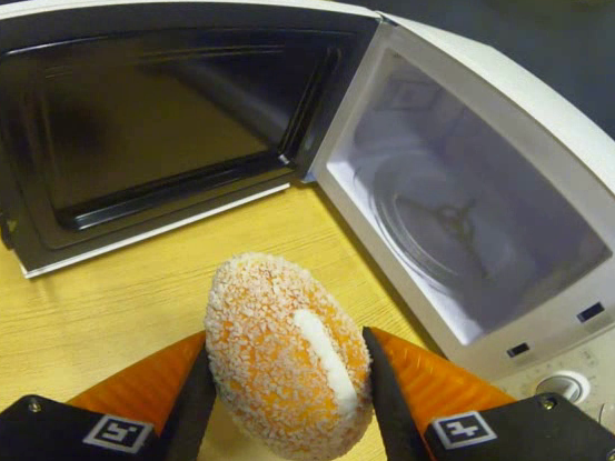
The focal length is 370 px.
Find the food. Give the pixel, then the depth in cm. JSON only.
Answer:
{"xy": [287, 356], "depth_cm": 11.4}

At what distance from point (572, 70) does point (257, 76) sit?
0.56 meters

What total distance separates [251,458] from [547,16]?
0.80 meters

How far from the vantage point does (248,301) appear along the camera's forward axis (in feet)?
0.43

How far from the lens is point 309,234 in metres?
0.39

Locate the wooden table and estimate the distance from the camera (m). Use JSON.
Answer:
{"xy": [41, 314], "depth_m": 0.223}

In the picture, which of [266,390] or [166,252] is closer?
[266,390]

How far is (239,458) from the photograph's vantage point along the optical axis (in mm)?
216

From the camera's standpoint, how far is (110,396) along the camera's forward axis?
0.09 metres

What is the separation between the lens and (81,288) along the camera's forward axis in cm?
25.4

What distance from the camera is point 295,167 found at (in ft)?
1.34

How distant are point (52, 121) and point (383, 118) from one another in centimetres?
34.6

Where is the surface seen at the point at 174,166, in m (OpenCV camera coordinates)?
(-0.113, -0.060, 0.281)

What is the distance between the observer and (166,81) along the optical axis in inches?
7.72

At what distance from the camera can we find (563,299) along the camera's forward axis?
21.6cm

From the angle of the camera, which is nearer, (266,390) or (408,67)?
(266,390)

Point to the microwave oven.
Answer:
(565, 224)

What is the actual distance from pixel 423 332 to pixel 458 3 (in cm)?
66.8

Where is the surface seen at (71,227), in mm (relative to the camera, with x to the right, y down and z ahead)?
(-185, 3, 237)

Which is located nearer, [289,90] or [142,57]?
[142,57]
